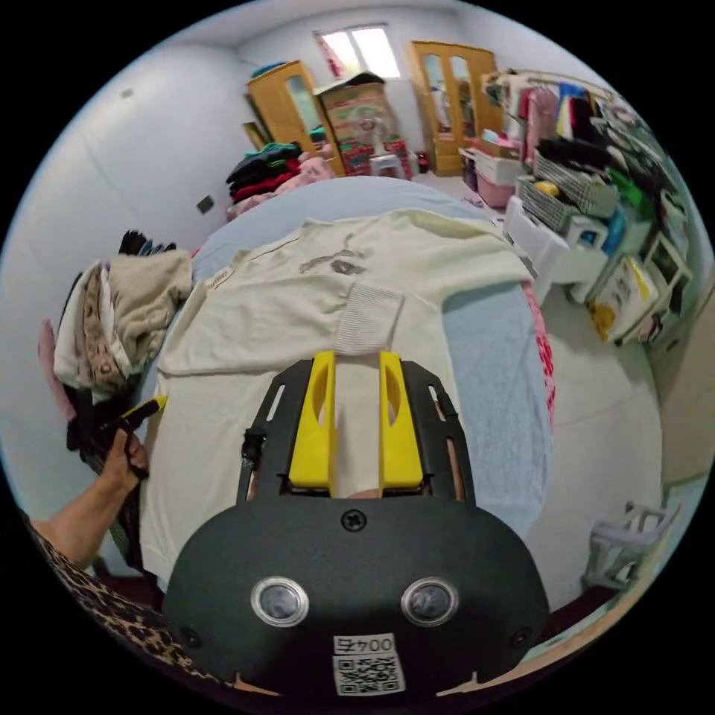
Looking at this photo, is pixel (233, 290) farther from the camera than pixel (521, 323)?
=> yes
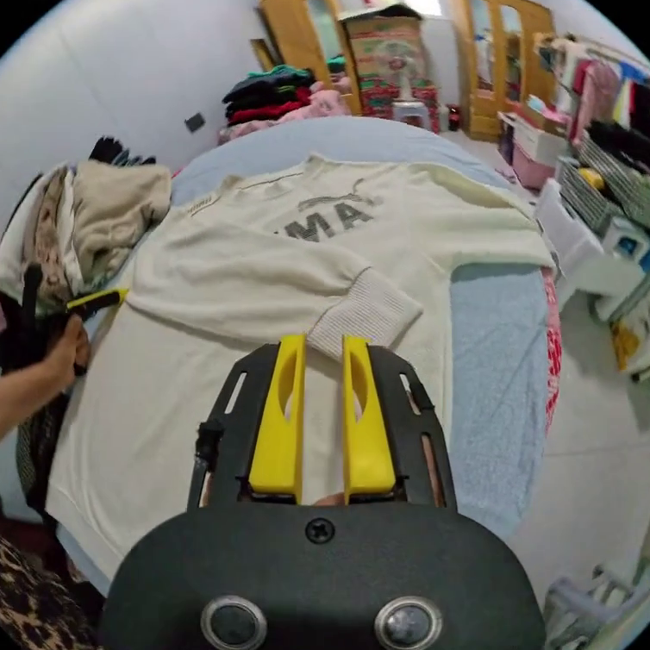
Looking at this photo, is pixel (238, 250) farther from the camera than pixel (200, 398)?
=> yes
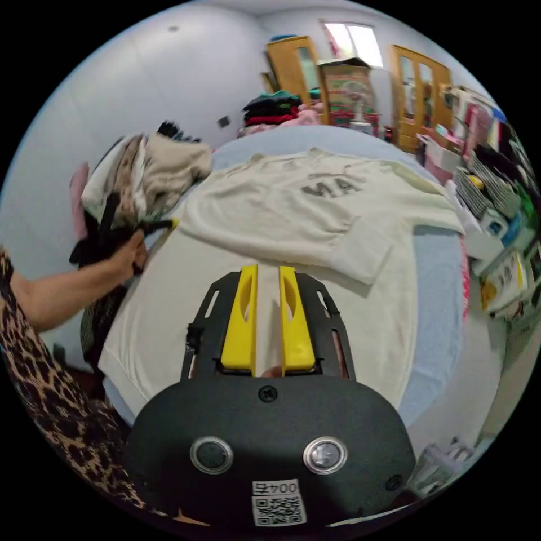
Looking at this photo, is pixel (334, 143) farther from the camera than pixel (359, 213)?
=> yes
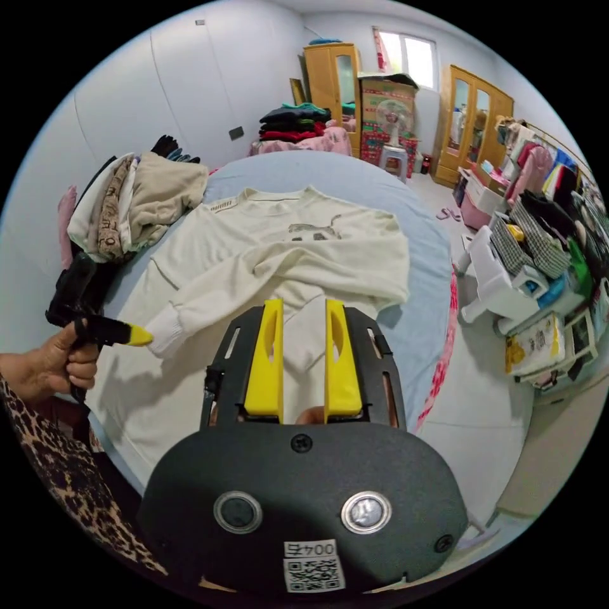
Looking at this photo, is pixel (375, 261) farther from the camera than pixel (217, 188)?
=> no
